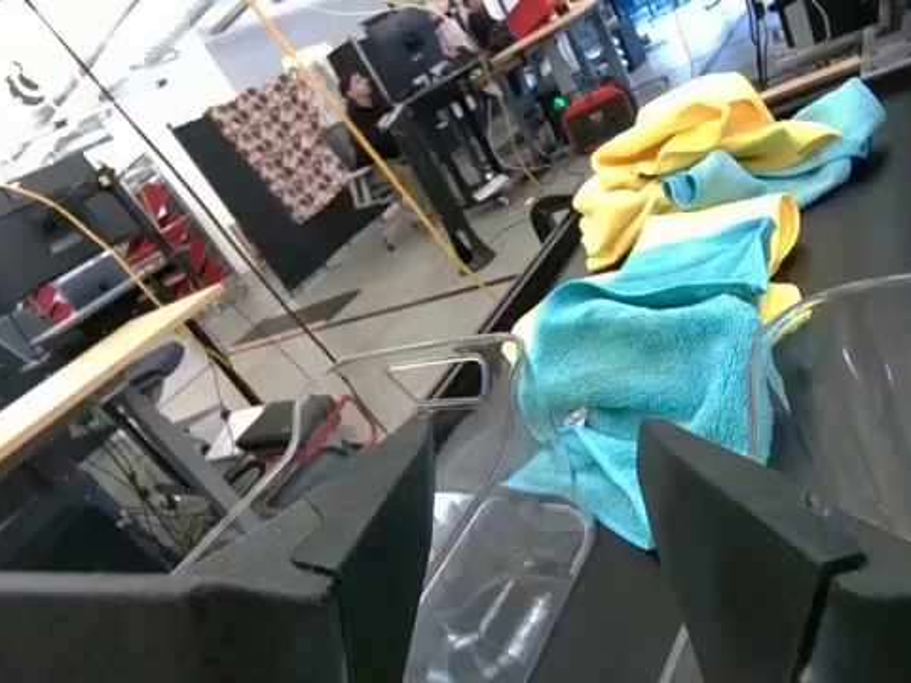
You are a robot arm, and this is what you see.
pointing at the teal cloth at pixel (712, 183): required horizontal and vertical move
Options: right 6 in, then up 1 in | left 6 in, then up 1 in
right 6 in, then up 1 in
Is the soft teal microfiber towel at pixel (644, 332) positioned to the left or right of the gripper in this frame?
Options: left | right
right
tcp to the soft teal microfiber towel at pixel (644, 332) along the approach axis, how far
Options: 15 in | 9 in
9 in
